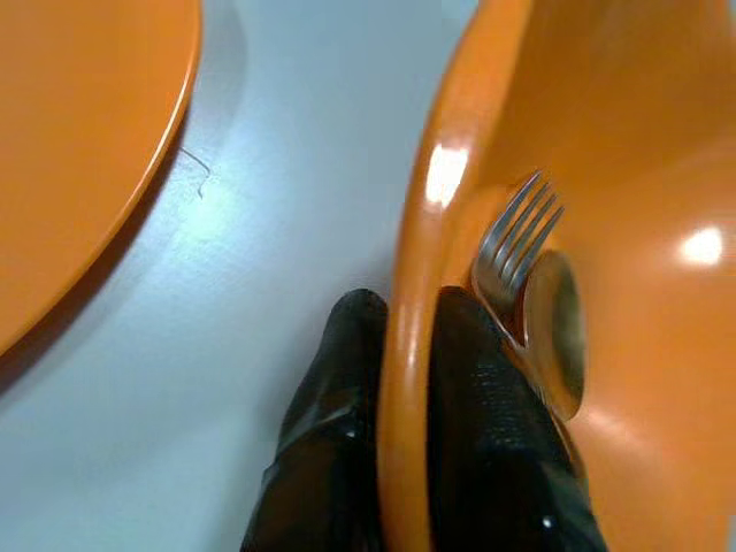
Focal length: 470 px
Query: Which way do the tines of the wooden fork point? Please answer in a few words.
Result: The fork is metal, not wooden; its tines point upward.
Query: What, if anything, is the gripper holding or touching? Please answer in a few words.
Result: The rim of an orange dish.
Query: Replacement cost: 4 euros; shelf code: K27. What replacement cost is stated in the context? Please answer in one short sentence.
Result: The stated replacement cost is 4 euros.
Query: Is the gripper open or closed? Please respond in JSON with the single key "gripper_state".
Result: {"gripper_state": "closed"}
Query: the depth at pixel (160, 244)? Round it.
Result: Pixel (160, 244) sits about 10 centimetres away.
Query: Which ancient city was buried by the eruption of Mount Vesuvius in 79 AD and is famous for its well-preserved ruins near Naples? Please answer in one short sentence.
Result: The city was Pompeii.
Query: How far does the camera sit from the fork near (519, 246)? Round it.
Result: That's 12 centimetres.
